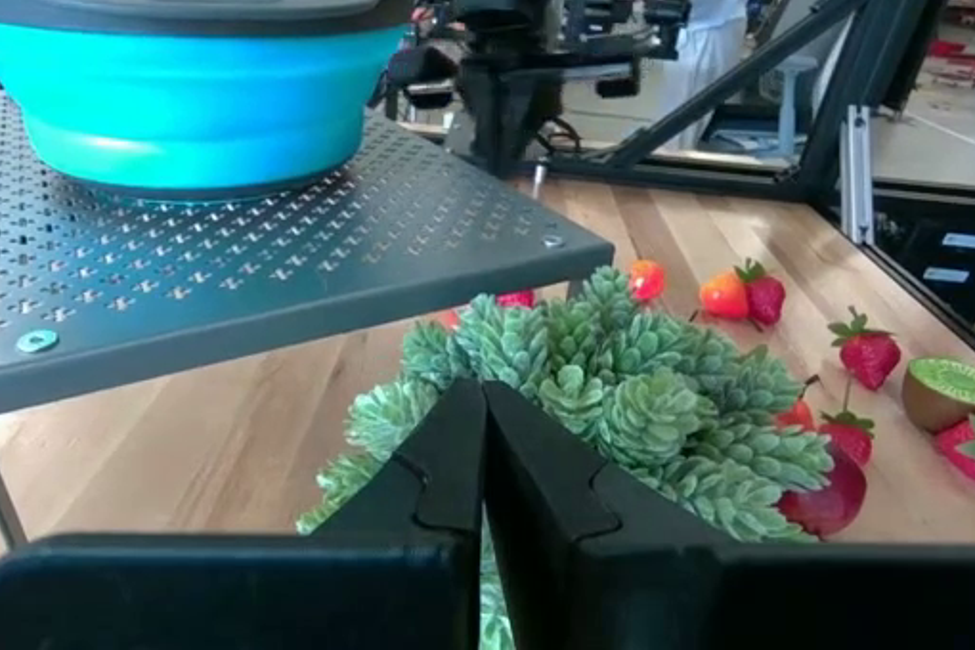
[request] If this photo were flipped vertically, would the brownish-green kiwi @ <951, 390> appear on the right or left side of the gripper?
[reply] Right
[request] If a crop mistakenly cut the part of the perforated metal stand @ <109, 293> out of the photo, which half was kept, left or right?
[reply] Right
